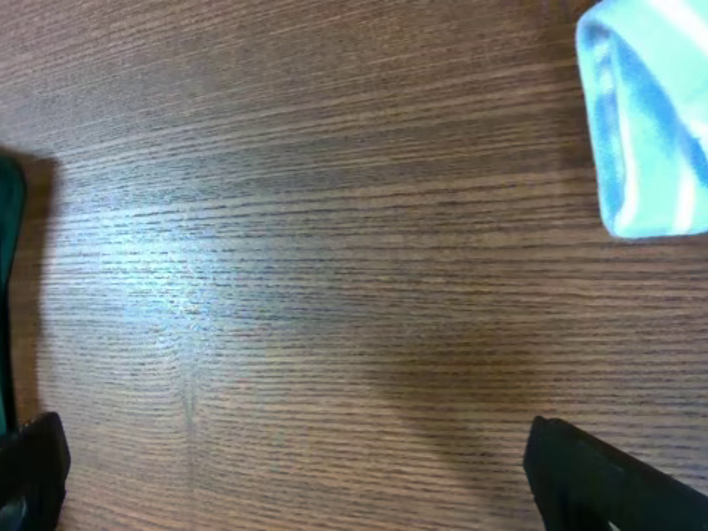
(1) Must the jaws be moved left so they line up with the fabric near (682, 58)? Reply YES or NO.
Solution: NO.
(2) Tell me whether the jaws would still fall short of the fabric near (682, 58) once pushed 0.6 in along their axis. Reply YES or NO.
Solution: YES.
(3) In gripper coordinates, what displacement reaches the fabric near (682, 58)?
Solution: Right: 2.8 in, then up: 2.7 in, then forward: 1.0 in.
